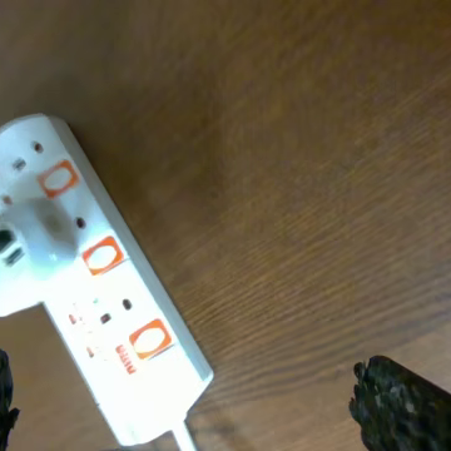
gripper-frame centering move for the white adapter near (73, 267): 0.069 m left, then 0.050 m down
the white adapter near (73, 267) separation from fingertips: 0.159 m
